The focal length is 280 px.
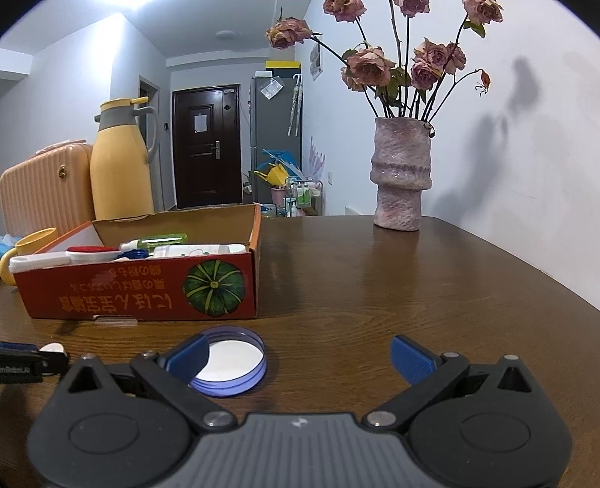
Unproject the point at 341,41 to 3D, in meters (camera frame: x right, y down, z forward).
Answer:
(0.250, -1.418, 1.276)

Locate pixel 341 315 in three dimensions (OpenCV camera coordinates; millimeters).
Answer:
(41, 45, 281)

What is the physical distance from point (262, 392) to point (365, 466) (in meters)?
0.159

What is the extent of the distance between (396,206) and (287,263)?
29.5cm

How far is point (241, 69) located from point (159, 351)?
195.30 inches

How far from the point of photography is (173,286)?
24.4 centimetres

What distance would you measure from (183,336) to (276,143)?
9.769 ft

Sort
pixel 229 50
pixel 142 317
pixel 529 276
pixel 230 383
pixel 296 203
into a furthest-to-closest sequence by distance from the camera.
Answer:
1. pixel 229 50
2. pixel 296 203
3. pixel 529 276
4. pixel 142 317
5. pixel 230 383

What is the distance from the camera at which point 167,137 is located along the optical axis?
12.672 ft

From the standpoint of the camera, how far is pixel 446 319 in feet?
0.875

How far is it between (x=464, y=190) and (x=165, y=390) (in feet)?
2.447

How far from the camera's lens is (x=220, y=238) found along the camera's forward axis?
0.459 meters

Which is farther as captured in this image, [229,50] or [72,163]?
[229,50]

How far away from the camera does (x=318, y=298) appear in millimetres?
311

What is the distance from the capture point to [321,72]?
1799mm

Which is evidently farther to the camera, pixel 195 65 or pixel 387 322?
pixel 195 65

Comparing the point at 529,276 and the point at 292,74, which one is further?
the point at 292,74

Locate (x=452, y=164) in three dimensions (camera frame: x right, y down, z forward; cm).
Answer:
(40.6, -28.7, 63.5)

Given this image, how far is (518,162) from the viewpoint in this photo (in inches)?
16.17

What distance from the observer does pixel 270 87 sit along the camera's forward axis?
2.553m

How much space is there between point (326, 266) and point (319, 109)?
6.807 ft

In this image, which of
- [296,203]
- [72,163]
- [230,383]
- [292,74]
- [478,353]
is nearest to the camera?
[230,383]

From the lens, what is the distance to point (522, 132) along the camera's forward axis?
0.378 meters
